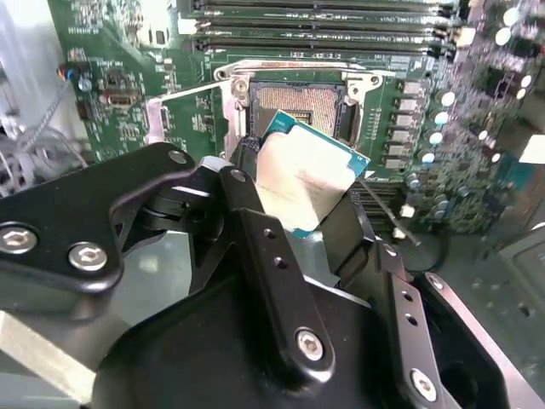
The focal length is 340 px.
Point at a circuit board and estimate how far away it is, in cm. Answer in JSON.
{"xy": [417, 83], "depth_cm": 20.0}
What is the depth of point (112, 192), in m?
0.081
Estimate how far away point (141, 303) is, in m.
0.212
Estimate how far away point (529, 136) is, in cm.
19.7
